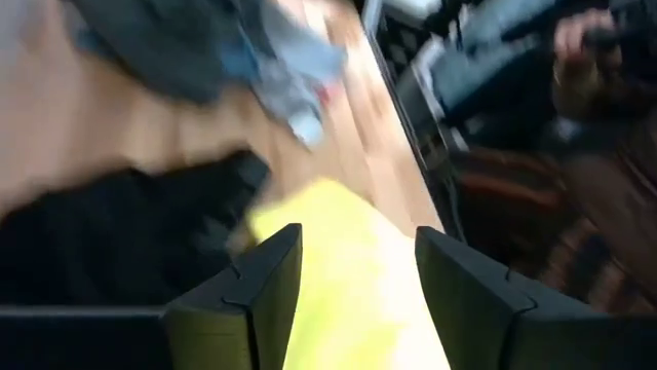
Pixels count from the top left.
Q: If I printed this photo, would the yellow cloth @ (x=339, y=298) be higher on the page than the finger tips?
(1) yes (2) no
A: (2)
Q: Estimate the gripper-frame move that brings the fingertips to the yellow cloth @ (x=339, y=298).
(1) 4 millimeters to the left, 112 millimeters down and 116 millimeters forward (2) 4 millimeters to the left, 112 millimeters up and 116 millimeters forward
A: (1)
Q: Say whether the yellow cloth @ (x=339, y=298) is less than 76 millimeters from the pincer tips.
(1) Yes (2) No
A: (2)
